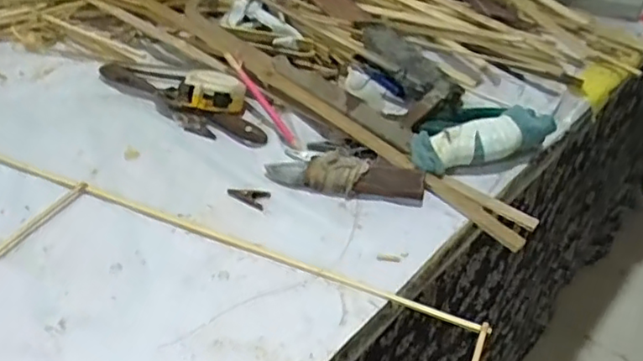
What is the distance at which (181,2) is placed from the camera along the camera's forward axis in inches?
33.18

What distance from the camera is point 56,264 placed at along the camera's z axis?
1.662 ft

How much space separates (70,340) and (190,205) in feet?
0.539

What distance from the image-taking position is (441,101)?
66.8 cm

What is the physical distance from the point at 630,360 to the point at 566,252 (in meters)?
0.385

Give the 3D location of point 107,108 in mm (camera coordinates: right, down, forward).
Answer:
(-237, -80, 690)

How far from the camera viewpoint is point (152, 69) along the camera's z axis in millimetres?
755

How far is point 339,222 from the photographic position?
0.549 m

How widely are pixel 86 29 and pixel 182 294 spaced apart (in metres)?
0.507

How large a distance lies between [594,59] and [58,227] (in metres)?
0.680

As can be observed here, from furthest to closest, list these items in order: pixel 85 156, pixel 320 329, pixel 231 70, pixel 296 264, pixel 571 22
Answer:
pixel 571 22
pixel 231 70
pixel 85 156
pixel 296 264
pixel 320 329

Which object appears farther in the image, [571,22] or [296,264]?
[571,22]

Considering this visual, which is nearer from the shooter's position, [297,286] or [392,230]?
[297,286]

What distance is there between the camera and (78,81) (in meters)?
0.736

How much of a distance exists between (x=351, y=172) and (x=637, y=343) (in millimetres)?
1170

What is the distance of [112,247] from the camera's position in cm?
52.1

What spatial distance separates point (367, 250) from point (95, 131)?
325 mm

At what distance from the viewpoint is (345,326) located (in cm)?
46.4

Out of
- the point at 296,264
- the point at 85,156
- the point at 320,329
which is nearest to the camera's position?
the point at 320,329

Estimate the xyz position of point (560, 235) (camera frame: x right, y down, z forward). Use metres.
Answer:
(0.428, 0.099, 1.114)

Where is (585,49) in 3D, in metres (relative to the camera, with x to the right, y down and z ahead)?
(0.346, -0.171, 0.814)

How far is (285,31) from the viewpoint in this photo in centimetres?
76.3

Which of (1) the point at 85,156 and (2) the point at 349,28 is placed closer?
(1) the point at 85,156
